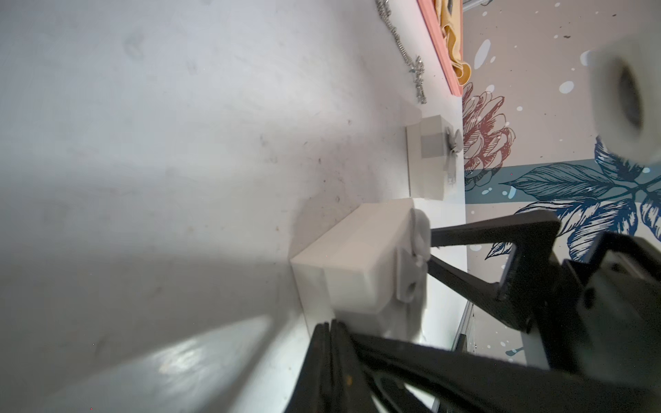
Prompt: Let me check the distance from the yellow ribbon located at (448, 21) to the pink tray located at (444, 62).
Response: 5.0 centimeters.

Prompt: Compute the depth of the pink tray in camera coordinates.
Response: 36.8 centimeters.

